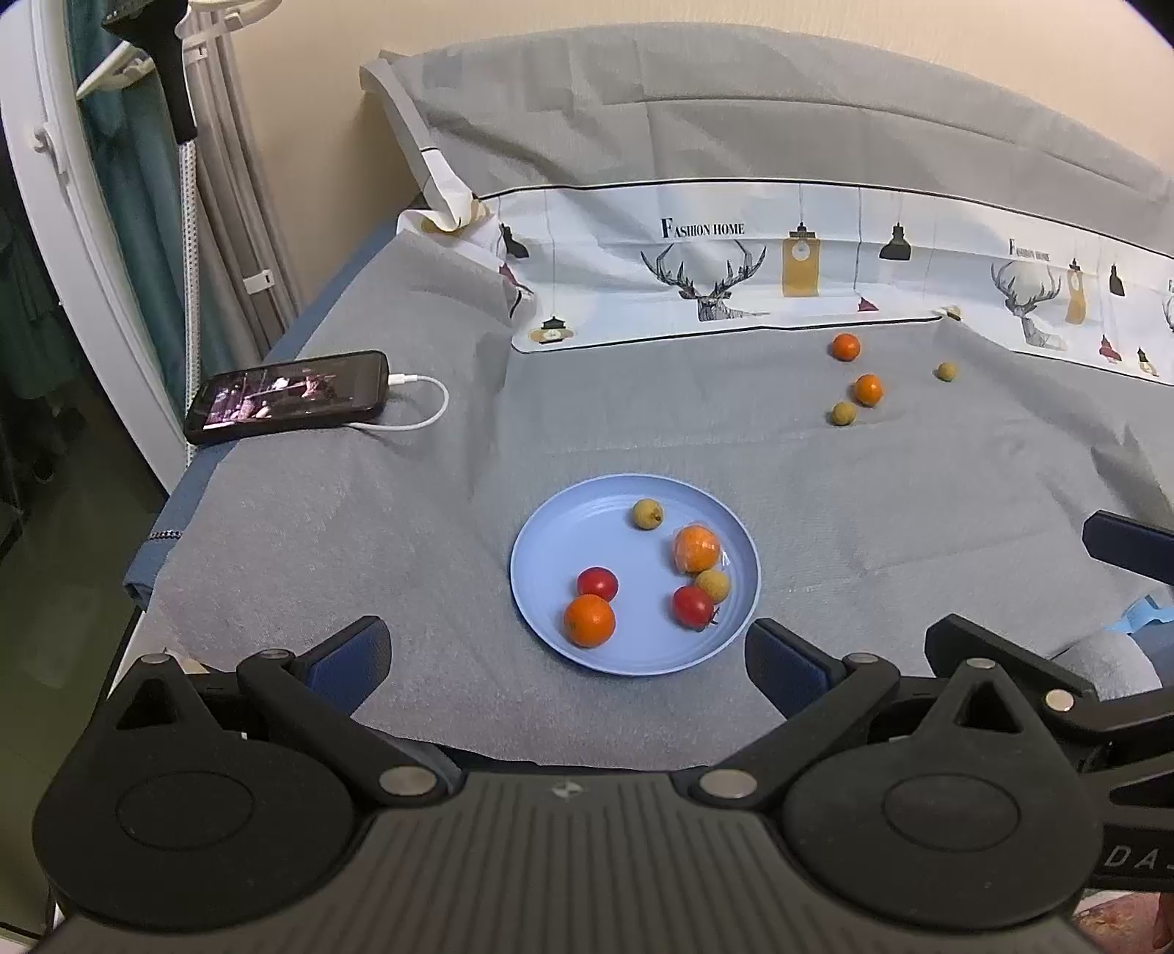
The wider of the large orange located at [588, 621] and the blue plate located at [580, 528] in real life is the blue plate.
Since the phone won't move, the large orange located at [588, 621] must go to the left in the image to meet it.
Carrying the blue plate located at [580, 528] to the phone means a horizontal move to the left in the frame.
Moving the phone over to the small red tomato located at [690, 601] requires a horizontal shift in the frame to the right.
